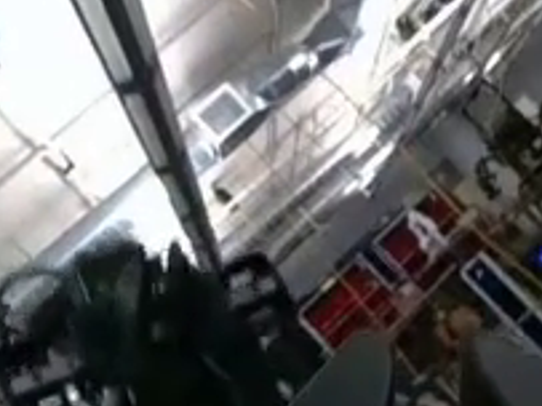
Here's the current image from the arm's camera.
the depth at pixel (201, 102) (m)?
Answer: About 4.778 meters from the camera.
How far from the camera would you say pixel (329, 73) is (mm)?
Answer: Its depth is about 4715 millimeters.
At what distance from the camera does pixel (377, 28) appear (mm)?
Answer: Pixel (377, 28) sits about 4681 millimeters away.
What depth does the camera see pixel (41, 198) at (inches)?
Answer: Close to 174.9 inches.
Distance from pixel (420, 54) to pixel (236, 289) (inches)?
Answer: Around 166.7 inches, point to point.
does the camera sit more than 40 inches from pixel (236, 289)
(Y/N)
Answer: N
